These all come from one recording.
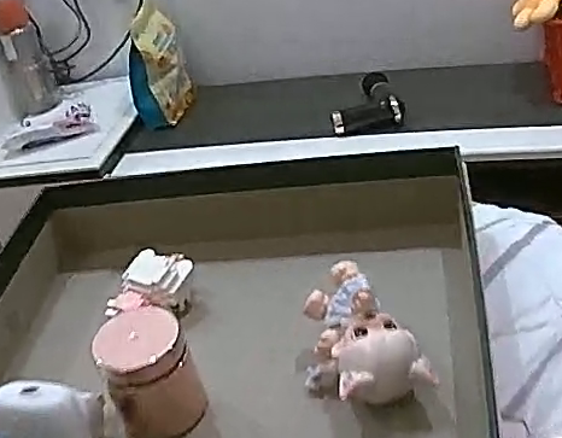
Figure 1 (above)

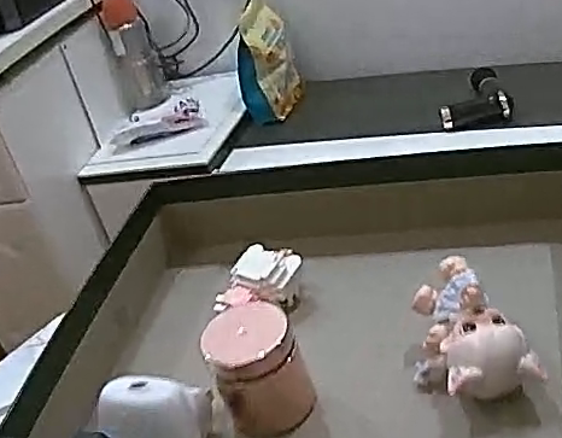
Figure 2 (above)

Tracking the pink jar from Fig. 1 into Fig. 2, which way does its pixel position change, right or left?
right
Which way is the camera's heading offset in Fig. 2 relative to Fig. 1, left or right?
left
